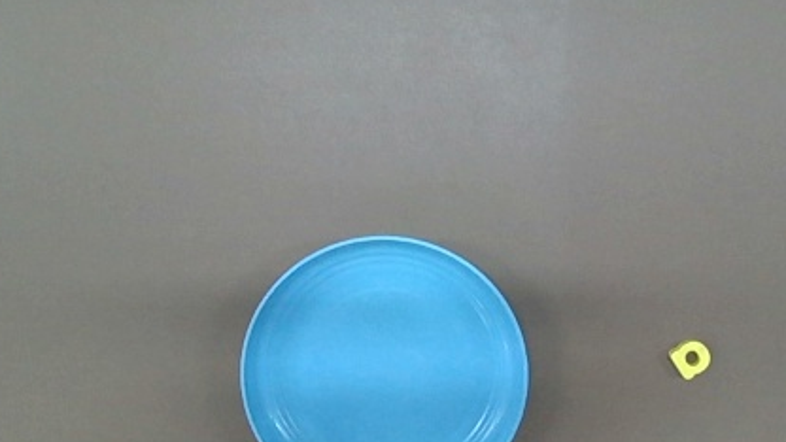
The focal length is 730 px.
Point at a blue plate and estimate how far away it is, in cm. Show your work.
Pixel: (384, 371)
Edge pixels: (240, 374), (528, 374)
Apparent span = 528 − 240 = 288 px
Real span ≈ 19.9 cm
Distance = focal length × real span ÷ apparent span = 730 × 19.9 ÷ 288 = 50.4 cm
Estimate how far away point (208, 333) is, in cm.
52.6
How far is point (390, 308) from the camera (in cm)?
52.0
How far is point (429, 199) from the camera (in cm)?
51.5
